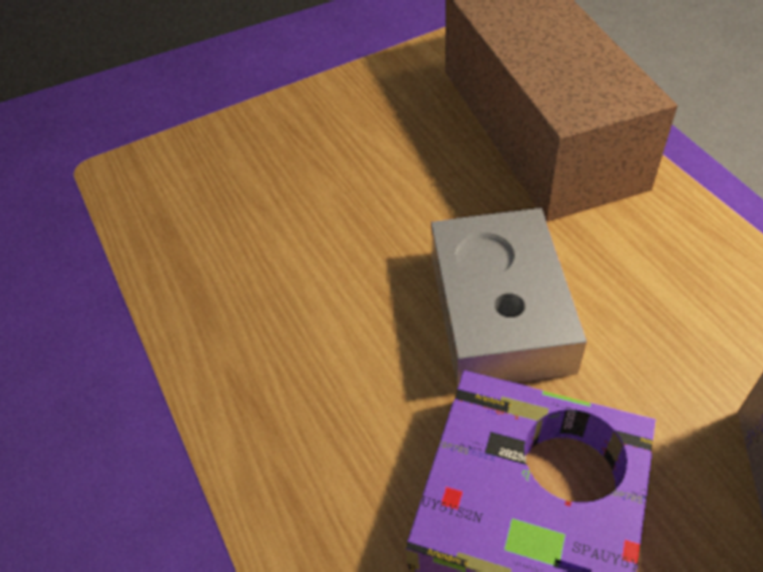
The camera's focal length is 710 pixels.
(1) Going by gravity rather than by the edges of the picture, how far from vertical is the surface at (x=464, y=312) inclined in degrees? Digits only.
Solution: 90
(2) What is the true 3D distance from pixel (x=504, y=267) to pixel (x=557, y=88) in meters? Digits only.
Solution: 0.131
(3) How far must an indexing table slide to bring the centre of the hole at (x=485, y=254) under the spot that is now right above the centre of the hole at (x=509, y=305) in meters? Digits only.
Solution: 0.042
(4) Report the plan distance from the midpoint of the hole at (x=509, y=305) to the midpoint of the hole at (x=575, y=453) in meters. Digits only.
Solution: 0.096
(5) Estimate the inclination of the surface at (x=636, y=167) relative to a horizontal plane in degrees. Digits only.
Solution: 90
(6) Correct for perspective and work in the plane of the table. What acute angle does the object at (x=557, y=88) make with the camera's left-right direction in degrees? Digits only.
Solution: 72
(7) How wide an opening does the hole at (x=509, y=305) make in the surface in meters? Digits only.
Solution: 0.018
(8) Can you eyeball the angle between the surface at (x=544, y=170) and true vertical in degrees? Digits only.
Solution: 0
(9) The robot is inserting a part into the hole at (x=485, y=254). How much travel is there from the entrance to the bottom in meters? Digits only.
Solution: 0.004
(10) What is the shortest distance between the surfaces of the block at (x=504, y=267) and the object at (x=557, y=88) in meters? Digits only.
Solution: 0.021
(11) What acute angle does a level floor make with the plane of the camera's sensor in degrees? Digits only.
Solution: 39
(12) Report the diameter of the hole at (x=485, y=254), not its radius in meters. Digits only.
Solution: 0.036
